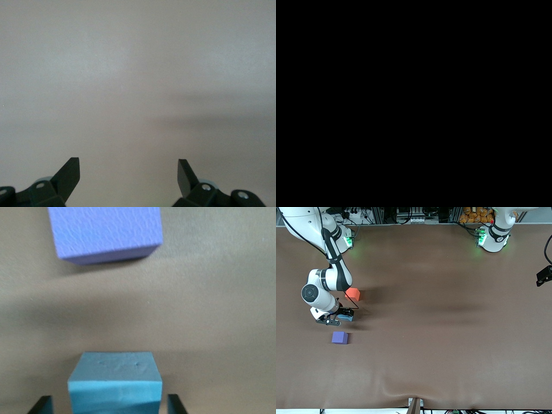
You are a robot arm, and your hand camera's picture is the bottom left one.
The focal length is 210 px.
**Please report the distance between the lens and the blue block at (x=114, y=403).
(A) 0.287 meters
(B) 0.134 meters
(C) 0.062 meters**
(B)

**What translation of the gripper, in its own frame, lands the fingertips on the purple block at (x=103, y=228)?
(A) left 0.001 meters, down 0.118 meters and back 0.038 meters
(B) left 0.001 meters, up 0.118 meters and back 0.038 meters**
(B)

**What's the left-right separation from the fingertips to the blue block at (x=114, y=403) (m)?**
Right 0.004 meters.

